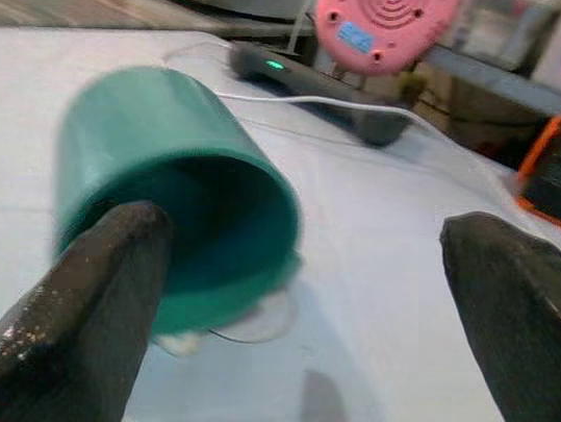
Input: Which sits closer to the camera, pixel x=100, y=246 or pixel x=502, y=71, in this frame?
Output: pixel x=100, y=246
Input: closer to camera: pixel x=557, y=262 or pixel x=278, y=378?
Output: pixel x=557, y=262
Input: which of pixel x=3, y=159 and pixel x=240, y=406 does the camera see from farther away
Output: pixel x=3, y=159
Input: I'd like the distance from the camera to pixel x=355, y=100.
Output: 377 mm
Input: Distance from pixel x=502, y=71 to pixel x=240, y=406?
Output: 436 mm
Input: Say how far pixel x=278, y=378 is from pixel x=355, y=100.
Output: 283 mm
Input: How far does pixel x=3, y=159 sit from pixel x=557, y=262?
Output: 250 mm
